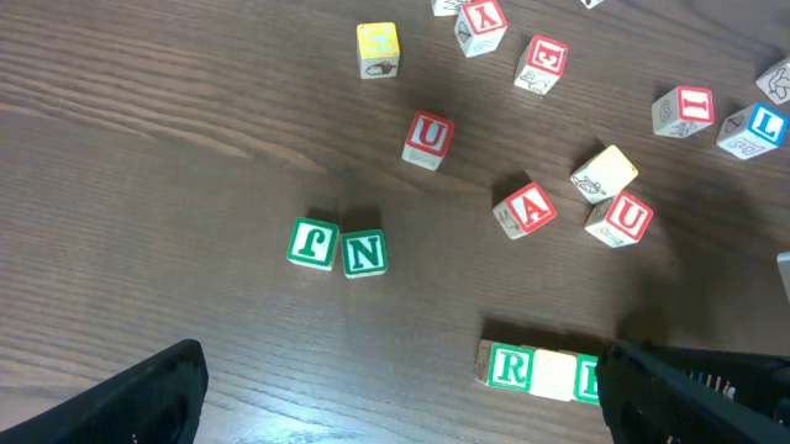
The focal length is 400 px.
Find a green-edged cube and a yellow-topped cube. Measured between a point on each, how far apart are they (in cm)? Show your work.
Green-edged cube: at (585, 392), depth ≈ 26.8 cm
Yellow-topped cube: at (377, 43), depth ≈ 30.6 cm
Offset across the image ≈ 28.9 cm
Depth offset = 30.6 - 26.8 = 3.8 cm
Total distance = √(offset across the image² + depth offset²) = √(28.9² + 3.8²) = 29.1 cm
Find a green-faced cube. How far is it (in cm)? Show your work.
Pixel: (314, 236)
Edge pixels: (309, 265), (318, 221)
Apparent size = √((318 - 309)² + (265 - 221)²) = 45 px
Actual size ≈ 3.1 cm
Distance = focal length · actual size / apparent size = 400 · 3.1 / 45 = 27.6 cm
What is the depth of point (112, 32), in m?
0.32
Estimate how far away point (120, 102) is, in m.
0.31
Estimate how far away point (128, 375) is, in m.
0.08
